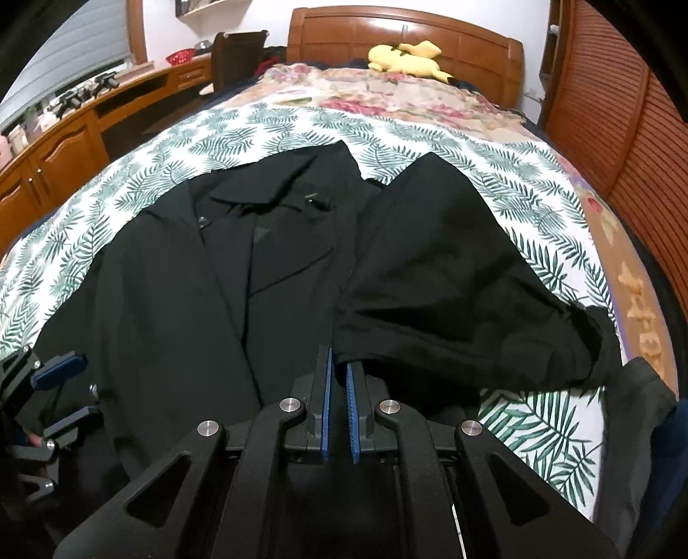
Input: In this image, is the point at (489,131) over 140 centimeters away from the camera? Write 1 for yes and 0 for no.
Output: 0
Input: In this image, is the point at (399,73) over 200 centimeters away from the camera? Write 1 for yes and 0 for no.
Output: 0
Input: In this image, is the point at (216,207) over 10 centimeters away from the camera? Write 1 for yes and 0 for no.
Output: 1
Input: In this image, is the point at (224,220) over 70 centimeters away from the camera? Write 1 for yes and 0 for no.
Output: 0
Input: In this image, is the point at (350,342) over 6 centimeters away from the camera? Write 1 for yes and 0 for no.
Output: 1
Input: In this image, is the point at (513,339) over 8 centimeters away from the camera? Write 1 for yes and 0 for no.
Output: 1
